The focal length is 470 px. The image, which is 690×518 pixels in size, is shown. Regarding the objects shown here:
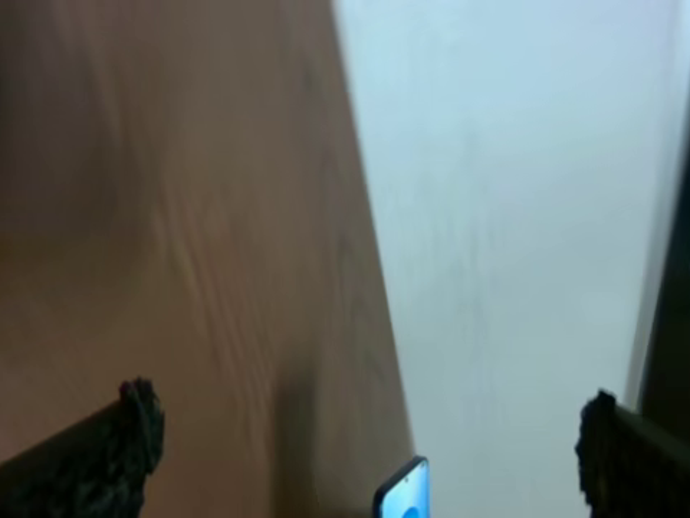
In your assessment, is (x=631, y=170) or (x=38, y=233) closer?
(x=38, y=233)

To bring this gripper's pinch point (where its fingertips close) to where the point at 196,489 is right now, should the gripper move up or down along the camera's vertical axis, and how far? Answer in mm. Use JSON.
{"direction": "down", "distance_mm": 146}

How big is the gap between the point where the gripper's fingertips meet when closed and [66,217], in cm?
23.4

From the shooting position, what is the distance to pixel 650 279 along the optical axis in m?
0.57

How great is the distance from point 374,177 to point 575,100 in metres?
0.26

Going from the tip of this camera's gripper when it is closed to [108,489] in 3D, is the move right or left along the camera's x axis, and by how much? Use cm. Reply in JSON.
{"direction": "left", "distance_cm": 4.6}

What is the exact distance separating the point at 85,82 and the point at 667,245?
2.095 feet

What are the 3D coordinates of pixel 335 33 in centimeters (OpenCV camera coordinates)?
(-1.0, -25.1, 52.1)

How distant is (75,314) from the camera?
270 millimetres

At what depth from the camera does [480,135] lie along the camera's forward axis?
0.55 metres

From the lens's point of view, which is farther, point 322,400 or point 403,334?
point 403,334

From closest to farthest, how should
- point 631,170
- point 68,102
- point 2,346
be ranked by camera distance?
point 2,346 < point 68,102 < point 631,170

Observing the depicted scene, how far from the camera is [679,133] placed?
1.541ft

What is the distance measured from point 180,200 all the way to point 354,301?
0.32 metres

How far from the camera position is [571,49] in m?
0.47

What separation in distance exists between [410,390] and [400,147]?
455 millimetres

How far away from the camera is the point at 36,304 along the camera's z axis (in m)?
0.25

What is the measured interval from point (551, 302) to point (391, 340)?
10.11 inches

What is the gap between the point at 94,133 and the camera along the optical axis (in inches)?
10.74

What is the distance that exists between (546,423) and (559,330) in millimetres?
211

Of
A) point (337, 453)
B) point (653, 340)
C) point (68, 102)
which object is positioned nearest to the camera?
point (68, 102)

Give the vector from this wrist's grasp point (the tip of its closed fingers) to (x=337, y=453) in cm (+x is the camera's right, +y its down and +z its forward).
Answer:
(-1.3, 21.7, 50.5)

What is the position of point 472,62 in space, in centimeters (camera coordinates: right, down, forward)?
(14.1, -21.7, 50.9)

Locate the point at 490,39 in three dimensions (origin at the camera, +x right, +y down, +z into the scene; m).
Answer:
(0.157, -0.235, 0.490)

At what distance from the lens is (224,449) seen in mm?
395

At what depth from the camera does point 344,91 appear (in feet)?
1.80
